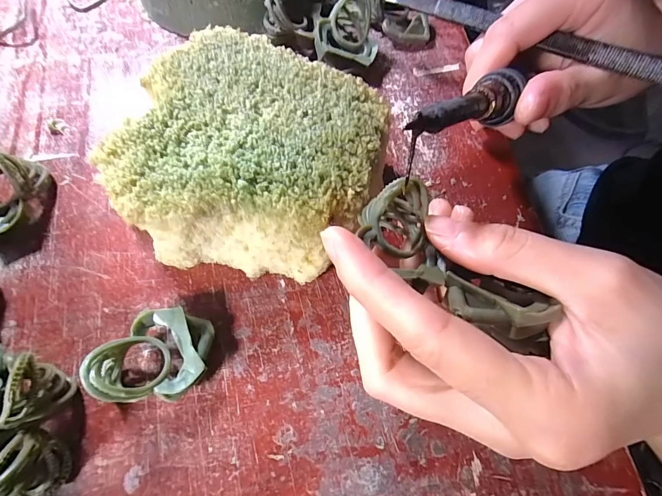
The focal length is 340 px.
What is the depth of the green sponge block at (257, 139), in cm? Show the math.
Opposite edges: (307, 59), (171, 266)
Physical size: about 11.1 cm
Apparent size = sqrt((307 - 171)^2 + (266 - 59)^2) = 248 px
Distance = focal length * physical size / apparent size = 340 * 11.1 / 248 = 15.2 cm
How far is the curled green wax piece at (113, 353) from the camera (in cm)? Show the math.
Opposite edges: (101, 401), (205, 319)
Physical size: about 5.1 cm
Apparent size = sqrt((205 - 101)^2 + (401 - 319)^2) = 132 px
Distance = focal length * physical size / apparent size = 340 * 5.1 / 132 = 13.1 cm
